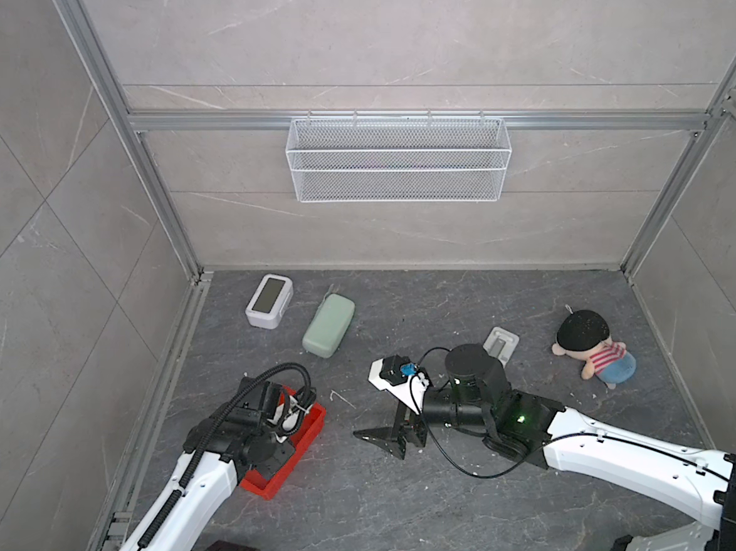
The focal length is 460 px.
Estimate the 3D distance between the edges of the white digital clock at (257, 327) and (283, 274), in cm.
14.7
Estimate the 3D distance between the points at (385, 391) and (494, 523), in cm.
40.1
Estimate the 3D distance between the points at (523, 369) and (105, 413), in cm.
87.5
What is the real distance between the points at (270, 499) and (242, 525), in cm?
6.1
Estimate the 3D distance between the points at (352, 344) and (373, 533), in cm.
41.7
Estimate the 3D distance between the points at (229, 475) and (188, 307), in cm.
77.6
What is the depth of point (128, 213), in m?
0.979
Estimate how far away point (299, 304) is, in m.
1.159
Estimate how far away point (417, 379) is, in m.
0.614
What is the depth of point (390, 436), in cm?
61.8
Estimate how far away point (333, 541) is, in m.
0.808
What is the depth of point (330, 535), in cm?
81.3
